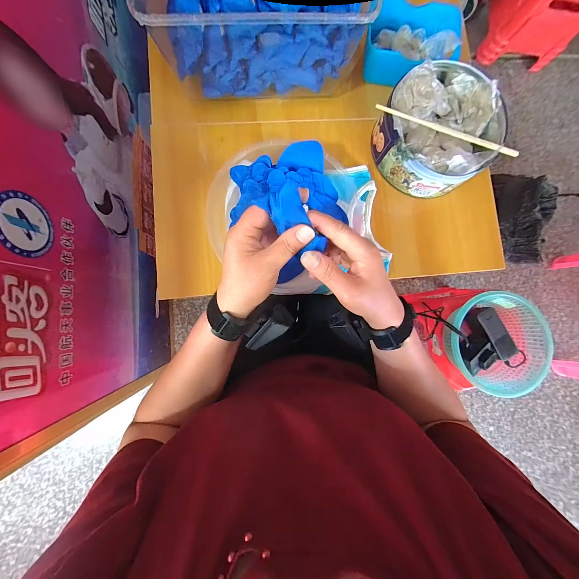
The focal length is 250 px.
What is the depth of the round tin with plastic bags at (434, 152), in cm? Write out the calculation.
Endpoints: (438, 59), (437, 197)
Physical size ≈ 23.1 cm
Size in pixels = √((438 - 437)² + (197 - 59)²) = 138 px
Distance from the camera = focal length · physical size / size in pixels = 250 · 23.1 / 138 = 41.8 cm
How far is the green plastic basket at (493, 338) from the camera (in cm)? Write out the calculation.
Endpoints: (443, 343), (553, 343)
Physical size ≈ 27.9 cm
Size in pixels = 553 - 443 = 110 px
Distance from the camera = focal length · physical size / size in pixels = 250 · 27.9 / 110 = 63.4 cm
